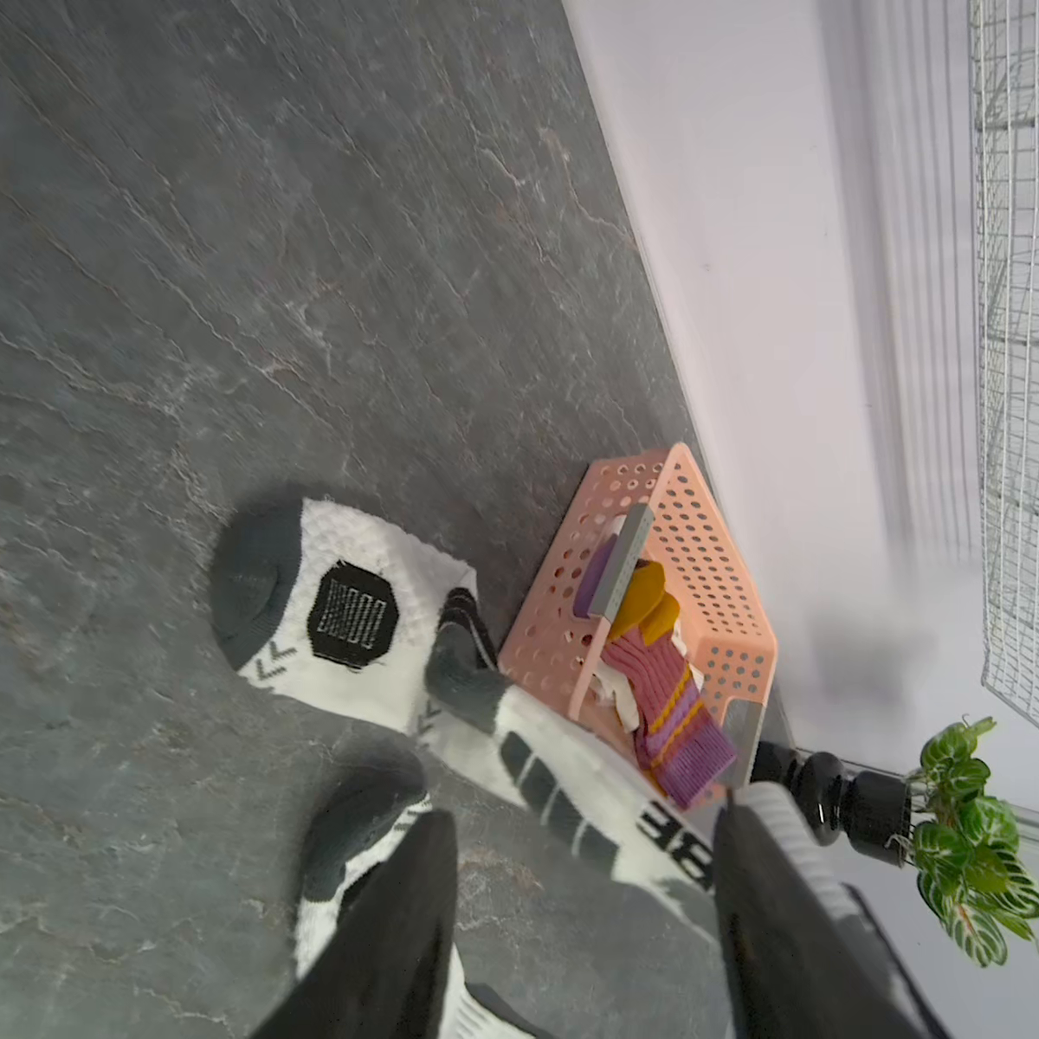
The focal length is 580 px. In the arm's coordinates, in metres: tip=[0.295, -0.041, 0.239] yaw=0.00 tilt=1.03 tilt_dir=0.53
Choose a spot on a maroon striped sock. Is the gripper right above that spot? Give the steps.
Maroon striped sock: at (667, 711)
Spot straight below the gripper: (99, 649)
Gap right in the image: about 0.382 m
Gap up in the image: about -0.120 m
Image right, in the arm's axes = (cos(yaw), sin(yaw)) = (cos(0.00), sin(0.00)) = (1.000, 0.000)
Image up, in the arm's axes = (-sin(yaw), cos(yaw)) = (0.000, 1.000)
Move = gap right * image right + gap up * image up = 0.382 * (1.000, 0.000) + (-0.120) * (0.000, 1.000) = (0.382, -0.120) m
Target = tip + move = (0.295, -0.041) + (0.382, -0.120) = (0.677, -0.161) m
Length of the move = sqrt(0.382^2 + (-0.120)^2) = 0.400 m
Lined up (within 0.02 m)? 0.400 >= 0.02, so no
